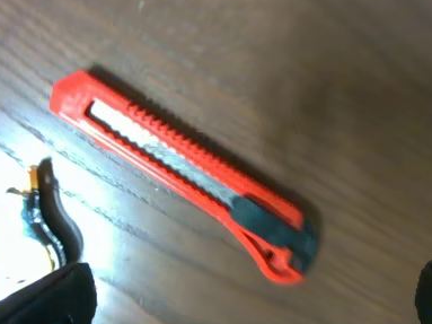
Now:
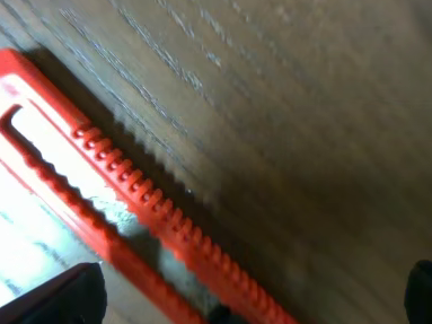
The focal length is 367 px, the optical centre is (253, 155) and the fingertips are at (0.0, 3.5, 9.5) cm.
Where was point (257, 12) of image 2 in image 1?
[215, 15]
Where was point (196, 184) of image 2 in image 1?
[203, 125]
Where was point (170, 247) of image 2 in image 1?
[196, 165]
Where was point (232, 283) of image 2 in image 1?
[237, 179]
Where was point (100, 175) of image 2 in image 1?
[147, 130]
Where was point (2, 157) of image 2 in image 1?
[89, 132]
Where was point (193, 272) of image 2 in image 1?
[213, 177]
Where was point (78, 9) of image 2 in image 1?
[111, 39]
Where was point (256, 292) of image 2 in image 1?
[253, 182]
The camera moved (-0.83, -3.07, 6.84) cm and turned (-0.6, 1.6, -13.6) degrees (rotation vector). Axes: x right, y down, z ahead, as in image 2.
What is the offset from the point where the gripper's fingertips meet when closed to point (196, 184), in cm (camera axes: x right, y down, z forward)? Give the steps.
Match in image 1: (203, 125)
Lens distortion: small
With the camera's turn undone = (203, 125) rotated by (0.6, -1.6, 13.6) degrees = (202, 109)
Shift in y = 109 − 184 = -75 px
Pixels from centre = 109 − 155 = -46 px
Depth = (focal length × move down − pixels from centre × move ahead) / shift = (367 × (-3.07) − (-46) × 6.84) / (-75) = (-1126.69 − (-314.64)) / (-75) = -812.05 / (-75) = 10.8 cm
Right of the camera = (x − centre x) × depth / focal length = (196 − 253) × 10.8 / 367 = -1.7 cm
Down from the camera = (y − centre y) × depth / focal length = (184 − 155) × 10.8 / 367 = 0.9 cm
Offset = (right, down, depth) − fingertips = (-1.7, 0.9, 10.8) − (0.0, 3.5, 9.5) = (-1.7, -2.6, 1.3) cm
Would closing now pinch that exact spot? no
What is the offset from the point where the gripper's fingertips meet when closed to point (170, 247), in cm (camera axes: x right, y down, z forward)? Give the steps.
Match in image 1: (196, 165)
Lens distortion: small
With the camera's turn undone = (196, 165) rotated by (0.6, -1.6, 13.6) degrees = (185, 146)
Shift in y = 146 − 247 = -101 px
Pixels from centre = 146 − 155 = -9 px
Depth = (focal length × move down − pixels from centre × move ahead) / shift = (367 × (-3.07) − (-9) × 6.84) / (-101) = (-1126.69 − (-61.56)) / (-101) = -1065.13 / (-101) = 10.5 cm
Right of the camera = (x − centre x) × depth / focal length = (170 − 253) × 10.5 / 367 = -2.4 cm
Down from the camera = (y − centre y) × depth / focal length = (247 − 155) × 10.5 / 367 = 2.6 cm
Offset = (right, down, depth) − fingertips = (-2.4, 2.6, 10.5) − (0.0, 3.5, 9.5) = (-2.4, -0.9, 1.0) cm
Would closing now pinch that exact spot? maybe
